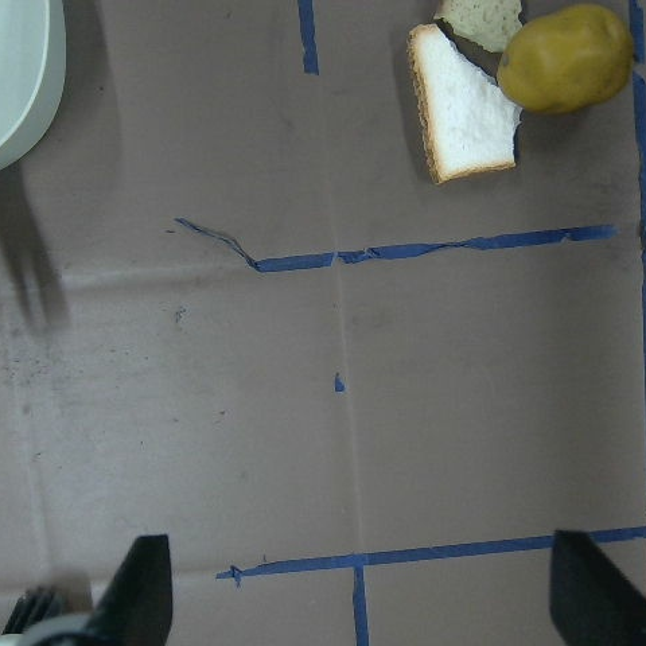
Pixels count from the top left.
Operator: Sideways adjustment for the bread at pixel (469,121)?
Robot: Right 9.8 cm
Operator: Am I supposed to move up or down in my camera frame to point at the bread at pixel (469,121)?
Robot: Up
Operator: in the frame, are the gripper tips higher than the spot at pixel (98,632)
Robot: Yes
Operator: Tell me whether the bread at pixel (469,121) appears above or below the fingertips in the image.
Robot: Above
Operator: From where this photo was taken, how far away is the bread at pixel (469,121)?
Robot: 44.2 cm
